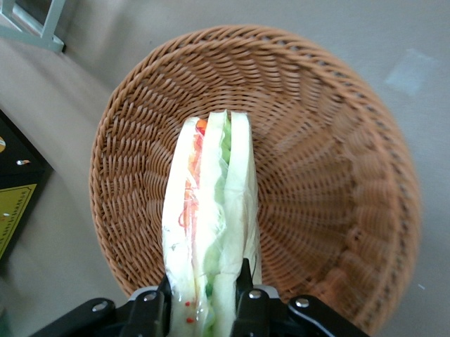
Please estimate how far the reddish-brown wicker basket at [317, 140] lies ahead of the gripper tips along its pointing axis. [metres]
~0.084 m.
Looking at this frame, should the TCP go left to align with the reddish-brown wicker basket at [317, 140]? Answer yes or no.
No.
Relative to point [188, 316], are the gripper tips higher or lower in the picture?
Higher.
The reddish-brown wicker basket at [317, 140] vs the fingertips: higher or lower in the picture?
Higher.
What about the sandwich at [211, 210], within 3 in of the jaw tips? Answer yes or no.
Yes.
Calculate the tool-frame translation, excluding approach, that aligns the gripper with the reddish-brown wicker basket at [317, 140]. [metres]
0.091 m to the right; 0.067 m up.
